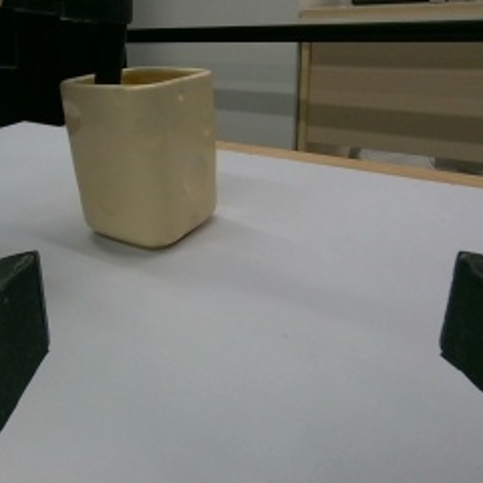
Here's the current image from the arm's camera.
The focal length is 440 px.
How much is the width of the cup at pixel (x=137, y=121) (millimetres)? Digits only. 95
